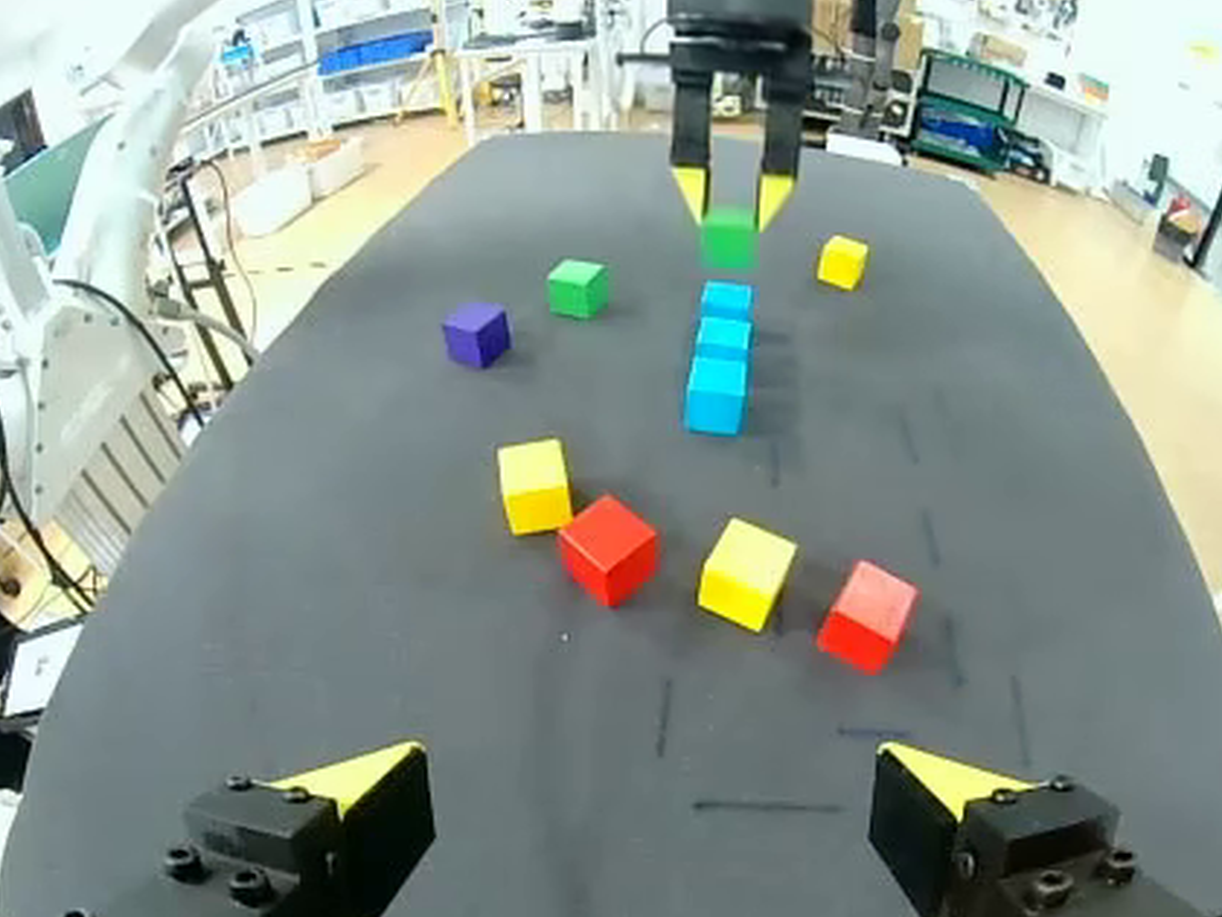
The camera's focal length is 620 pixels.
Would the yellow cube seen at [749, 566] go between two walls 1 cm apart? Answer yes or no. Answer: No
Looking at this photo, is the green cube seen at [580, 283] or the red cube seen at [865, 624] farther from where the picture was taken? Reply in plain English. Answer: When the green cube seen at [580, 283] and the red cube seen at [865, 624] are compared by camera distance, the farther is the green cube.
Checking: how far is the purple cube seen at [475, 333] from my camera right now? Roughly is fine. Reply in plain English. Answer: The picture puts the purple cube seen at [475, 333] at a depth of 34 cm.
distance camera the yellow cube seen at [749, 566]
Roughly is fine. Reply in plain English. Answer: The depth at the yellow cube seen at [749, 566] is 25 cm.
